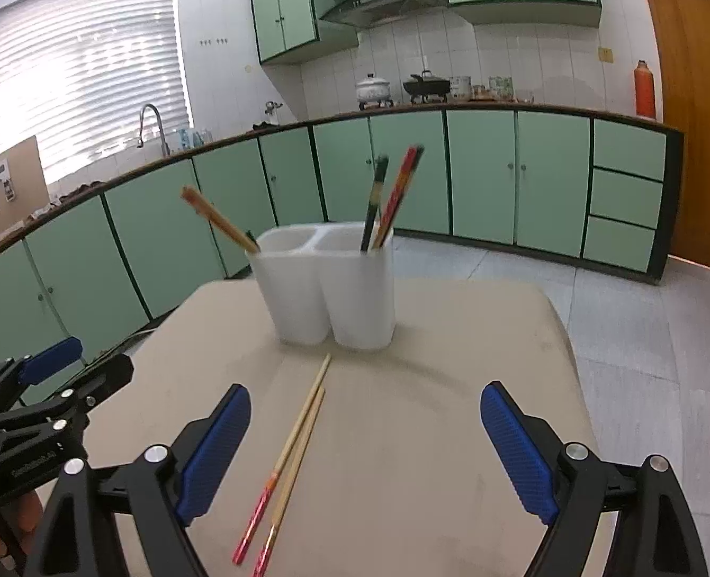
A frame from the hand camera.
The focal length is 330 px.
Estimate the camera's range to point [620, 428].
620 mm
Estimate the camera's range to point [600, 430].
641 mm
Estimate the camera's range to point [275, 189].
1877 mm
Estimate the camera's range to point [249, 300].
490 mm
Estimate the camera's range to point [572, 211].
1253 mm
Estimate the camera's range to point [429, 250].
1750 mm
